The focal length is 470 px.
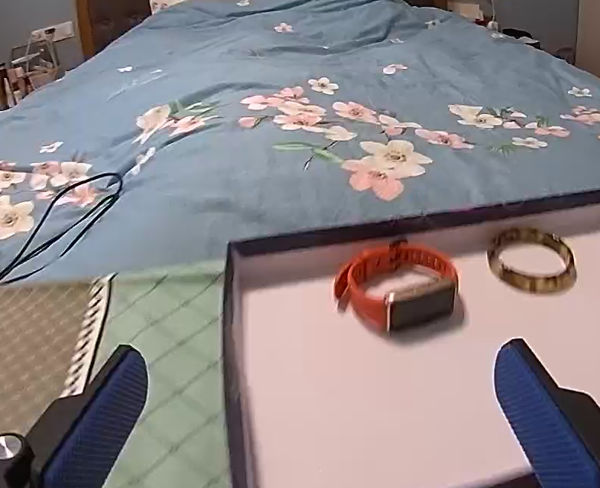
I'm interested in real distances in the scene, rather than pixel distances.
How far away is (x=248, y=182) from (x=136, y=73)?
2.821ft

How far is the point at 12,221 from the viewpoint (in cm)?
62.6

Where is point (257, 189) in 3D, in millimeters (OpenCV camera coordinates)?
(-47, -61, 521)

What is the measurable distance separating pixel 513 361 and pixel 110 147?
848 millimetres

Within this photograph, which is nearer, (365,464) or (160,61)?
(365,464)

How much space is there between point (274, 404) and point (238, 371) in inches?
0.97

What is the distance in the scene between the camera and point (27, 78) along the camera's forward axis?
6.465 ft

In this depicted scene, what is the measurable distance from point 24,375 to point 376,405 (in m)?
0.205

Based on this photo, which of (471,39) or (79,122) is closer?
(79,122)

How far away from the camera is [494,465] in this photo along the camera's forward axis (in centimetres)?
18.1

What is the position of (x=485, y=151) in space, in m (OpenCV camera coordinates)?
(0.267, -0.132, 0.632)

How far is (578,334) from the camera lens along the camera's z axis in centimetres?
23.6

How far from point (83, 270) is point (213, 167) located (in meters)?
0.202

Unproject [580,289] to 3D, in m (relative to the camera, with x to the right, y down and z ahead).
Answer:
(0.181, 0.032, 0.266)

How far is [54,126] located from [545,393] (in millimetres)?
1109

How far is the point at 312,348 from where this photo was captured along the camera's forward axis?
25.4cm

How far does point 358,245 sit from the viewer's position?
0.303m

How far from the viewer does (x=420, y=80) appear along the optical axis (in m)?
1.016

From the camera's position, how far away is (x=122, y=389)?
100 millimetres

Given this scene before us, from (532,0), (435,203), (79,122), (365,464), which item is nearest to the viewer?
(365,464)

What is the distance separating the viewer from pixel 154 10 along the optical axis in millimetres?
1856

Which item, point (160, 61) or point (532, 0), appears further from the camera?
point (532, 0)

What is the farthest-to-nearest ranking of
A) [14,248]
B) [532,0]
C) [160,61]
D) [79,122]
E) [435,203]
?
1. [532,0]
2. [160,61]
3. [79,122]
4. [14,248]
5. [435,203]
